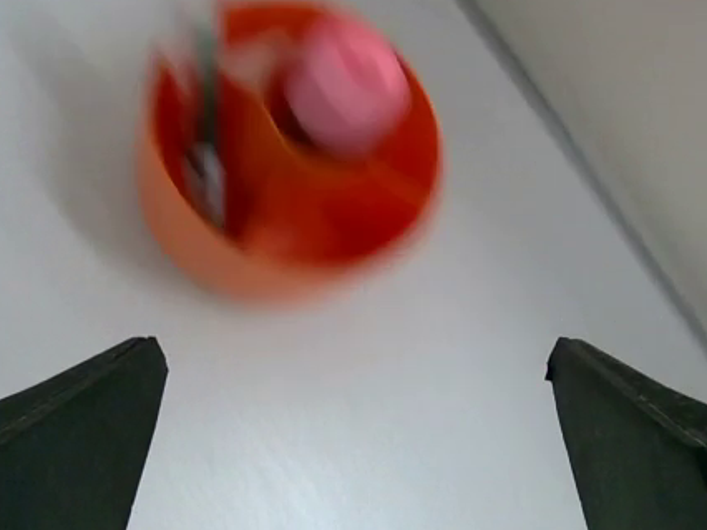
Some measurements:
<question>distance from camera to the spot at 52,472?
(A) 10 centimeters
(B) 5 centimeters</question>
<answer>(A) 10 centimeters</answer>
<question>distance from camera to the spot at 241,243?
(A) 65 centimeters
(B) 32 centimeters</question>
<answer>(B) 32 centimeters</answer>
<question>distance from camera to the spot at 25,482?
(A) 4 centimeters
(B) 9 centimeters</question>
<answer>(B) 9 centimeters</answer>
